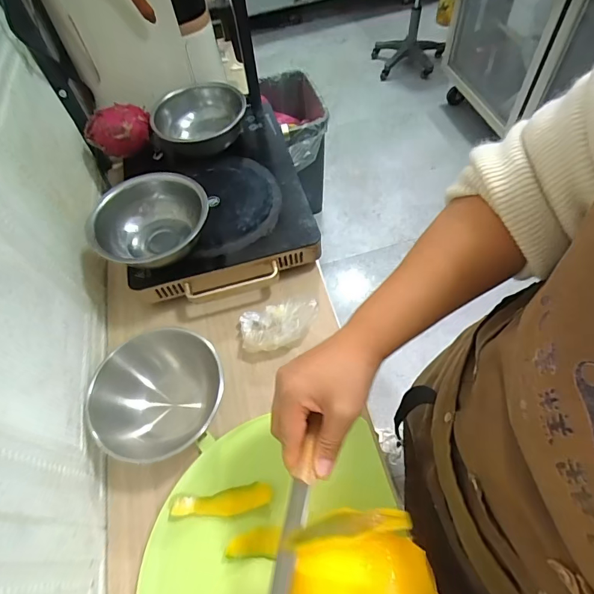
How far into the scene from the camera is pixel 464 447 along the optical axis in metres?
0.313

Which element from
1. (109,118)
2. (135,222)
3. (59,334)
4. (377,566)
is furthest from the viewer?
(109,118)

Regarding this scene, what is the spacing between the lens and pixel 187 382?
1.780 feet

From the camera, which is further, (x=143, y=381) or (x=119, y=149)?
(x=119, y=149)

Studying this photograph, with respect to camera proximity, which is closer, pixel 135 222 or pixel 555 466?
pixel 555 466

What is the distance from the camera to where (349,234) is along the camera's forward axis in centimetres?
170.3

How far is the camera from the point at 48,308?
48.6 cm

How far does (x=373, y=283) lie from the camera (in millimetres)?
1586

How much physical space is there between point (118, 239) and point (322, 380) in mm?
404

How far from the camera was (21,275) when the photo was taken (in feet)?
1.478

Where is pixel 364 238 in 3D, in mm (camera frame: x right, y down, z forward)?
(279, -244, 1686)

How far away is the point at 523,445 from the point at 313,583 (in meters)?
0.168

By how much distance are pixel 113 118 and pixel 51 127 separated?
0.098 meters

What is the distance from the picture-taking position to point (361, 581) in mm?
272

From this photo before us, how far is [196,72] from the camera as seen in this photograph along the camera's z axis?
77.8 cm

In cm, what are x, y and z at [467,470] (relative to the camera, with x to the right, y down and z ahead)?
(12.9, 13.2, 30.7)

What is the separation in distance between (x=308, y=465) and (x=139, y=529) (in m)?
0.257

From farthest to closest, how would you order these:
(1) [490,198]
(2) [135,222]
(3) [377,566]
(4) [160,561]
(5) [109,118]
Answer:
1. (5) [109,118]
2. (2) [135,222]
3. (4) [160,561]
4. (1) [490,198]
5. (3) [377,566]

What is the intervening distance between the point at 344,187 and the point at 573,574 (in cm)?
180.5

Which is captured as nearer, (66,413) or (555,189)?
(555,189)

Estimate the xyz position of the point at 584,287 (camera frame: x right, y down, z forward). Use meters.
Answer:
(0.136, -0.004, 0.192)

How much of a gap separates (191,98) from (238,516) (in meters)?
0.674

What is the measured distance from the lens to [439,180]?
1790mm
